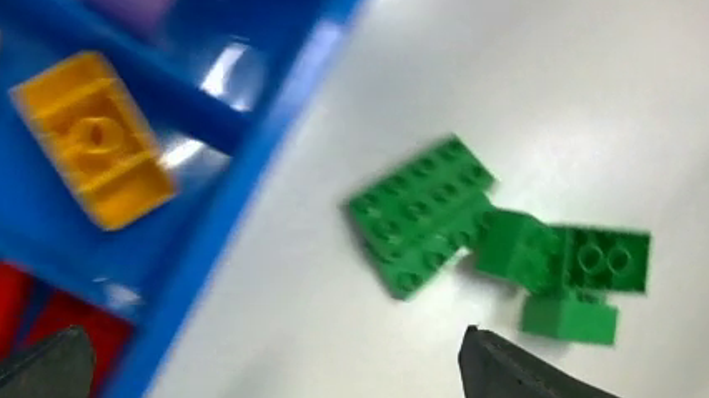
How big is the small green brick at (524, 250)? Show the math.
Real span ≈ 4.2 cm
Edge pixels: (481, 235), (561, 264)
Span in pixels = √((561 - 481)² + (264 - 235)²) = 85 px
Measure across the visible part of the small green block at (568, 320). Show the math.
Real span ≈ 2.4 cm
Edge pixels: (566, 341), (573, 291)
Span in pixels = √((573 - 566)² + (341 - 291)²) = 50 px
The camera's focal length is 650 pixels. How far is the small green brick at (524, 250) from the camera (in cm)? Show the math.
Depth = focal length × real span / span in pixels = 650 × 4.2 / 85 = 32.1 cm
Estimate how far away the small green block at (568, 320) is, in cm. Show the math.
Depth = focal length × real span / span in pixels = 650 × 2.4 / 50 = 31.2 cm
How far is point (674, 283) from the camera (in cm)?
35.0
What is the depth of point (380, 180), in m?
0.302
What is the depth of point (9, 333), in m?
0.247
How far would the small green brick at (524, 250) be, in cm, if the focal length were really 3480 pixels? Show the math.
Depth = focal length × real span / span in pixels = 3480 × 4.2 / 85 = 172.0 cm
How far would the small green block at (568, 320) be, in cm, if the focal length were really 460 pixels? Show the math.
Depth = focal length × real span / span in pixels = 460 × 2.4 / 50 = 22.1 cm
